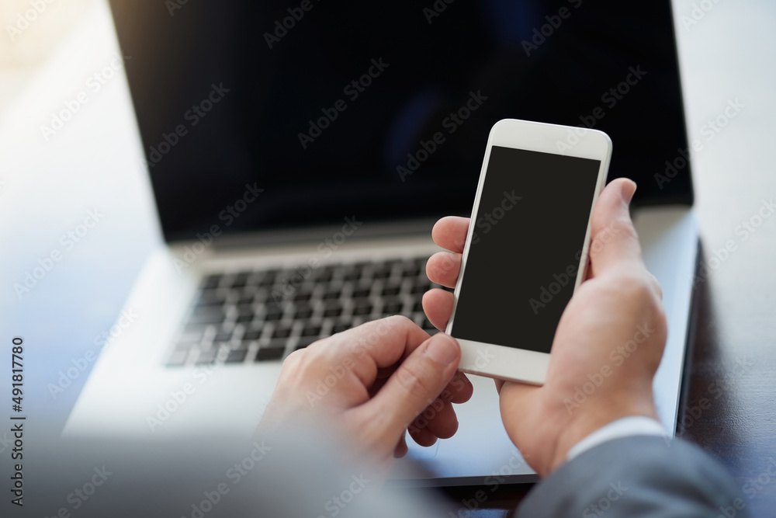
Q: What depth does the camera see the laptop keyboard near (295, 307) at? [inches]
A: Somewhere near 27.5 in.
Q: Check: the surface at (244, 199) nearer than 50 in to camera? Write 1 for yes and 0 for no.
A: 1
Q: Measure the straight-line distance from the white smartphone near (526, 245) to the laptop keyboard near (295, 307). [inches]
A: Roughly 7.5 in in a straight line.
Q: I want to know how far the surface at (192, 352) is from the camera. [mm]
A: Close to 675 mm.
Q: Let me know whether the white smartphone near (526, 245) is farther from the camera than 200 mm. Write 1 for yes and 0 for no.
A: 1
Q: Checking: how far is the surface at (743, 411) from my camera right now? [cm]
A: Roughly 56.2 cm.
